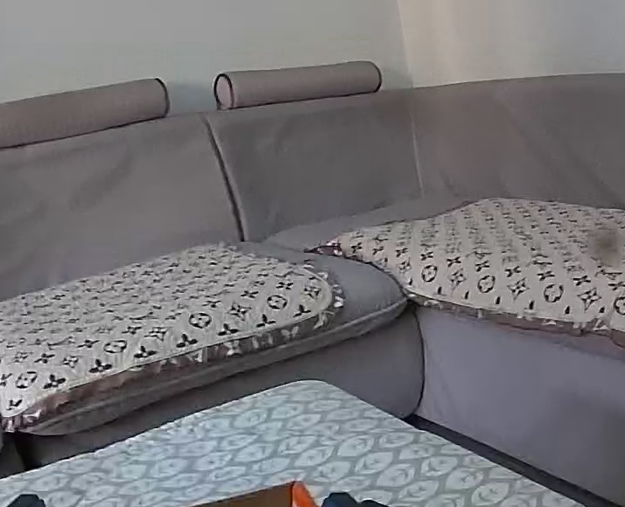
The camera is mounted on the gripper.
The distance from the camera to the spot at 426,394 comes out to 108 centimeters.
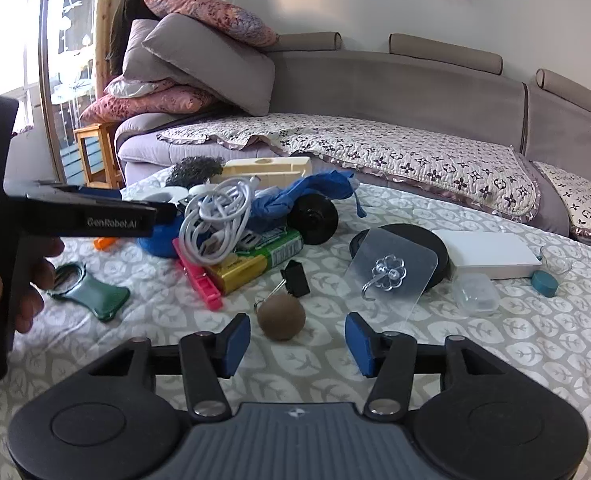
The distance from the camera to the spot at 135,42 comes out to 82 centimeters.
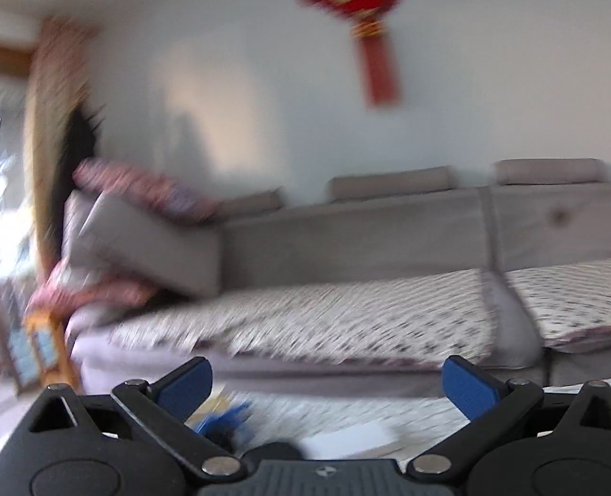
The distance from the camera to the spot at 328,308 comes out to 100 centimeters.
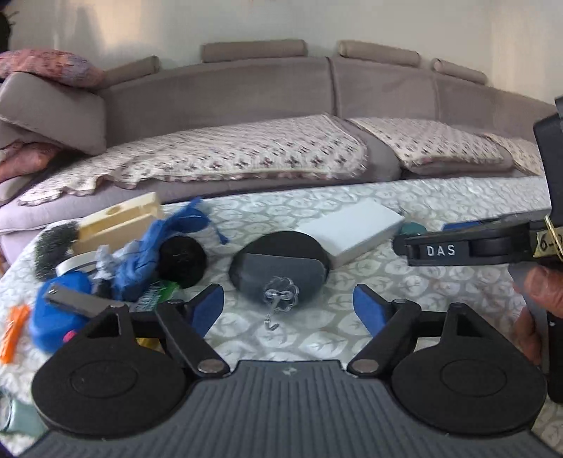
The distance from the camera to the spot at 103,112 comes out to 91 centimeters.
